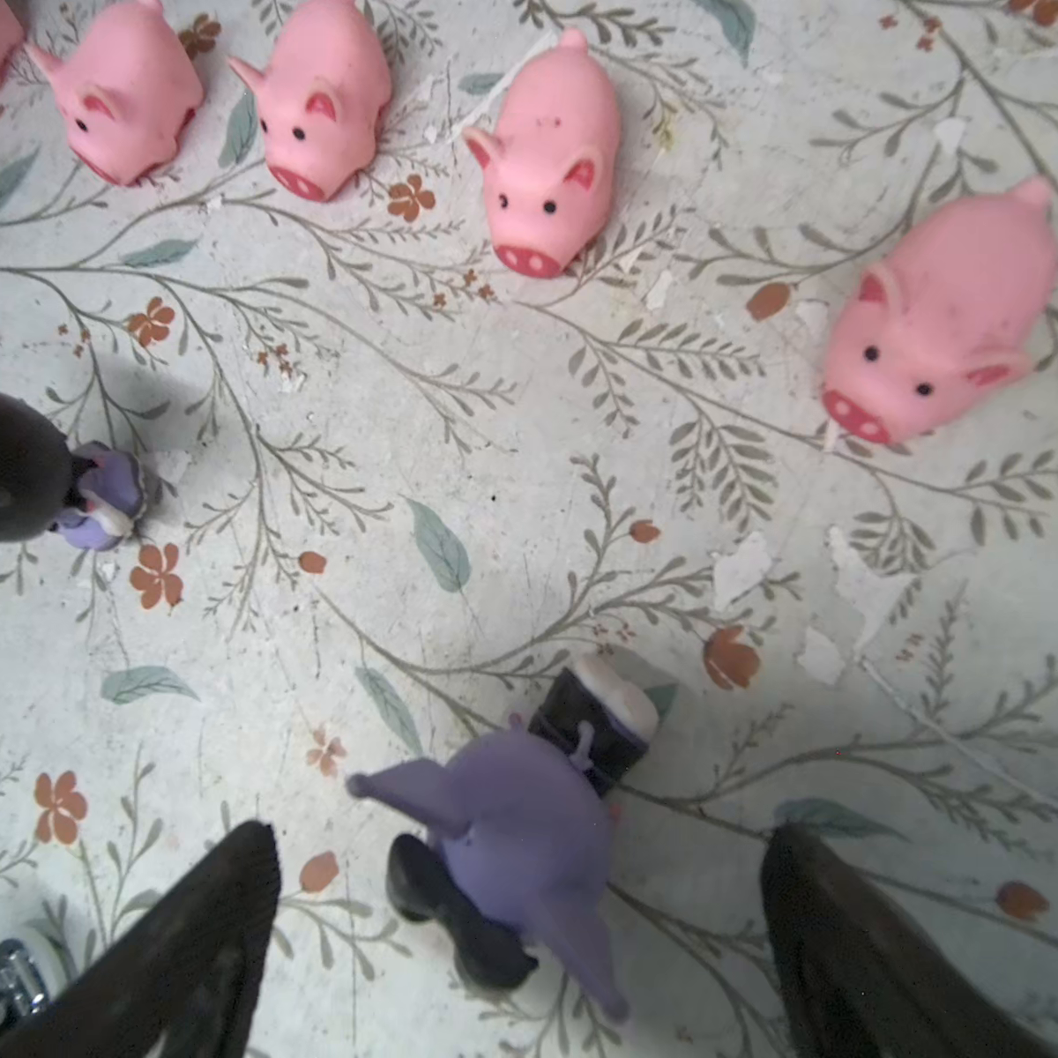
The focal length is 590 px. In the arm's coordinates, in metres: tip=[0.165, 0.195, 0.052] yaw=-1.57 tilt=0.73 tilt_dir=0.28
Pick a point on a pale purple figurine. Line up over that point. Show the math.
Pale purple figurine: pixel (512, 862)
Going straight down, the gripper lands at: (521, 845)
Gap right in the image ≈ -0.001 m
Gap up in the image ≈ -0.002 m
Image right, in the arm's axes = (cos(yaw), sin(yaw)) = (cos(-1.57), sin(-1.57)) = (0.001, -1.000)
Image up, in the arm's axes = (-sin(yaw), cos(yaw)) = (1.000, 0.001)
Move = gap right × image right + gap up × image up = -0.001 × (0.001, -1.000) + (-0.002) × (1.000, 0.001) = (-0.002, 0.001) m
New position = tip + move = (0.165, 0.195) + (-0.002, 0.001) = (0.163, 0.196) m
Distance to move = √((-0.002)² + 0.001²) = 0.002 m
Lined up already (within 0.02 m)? 0.002 < 0.02, so yes
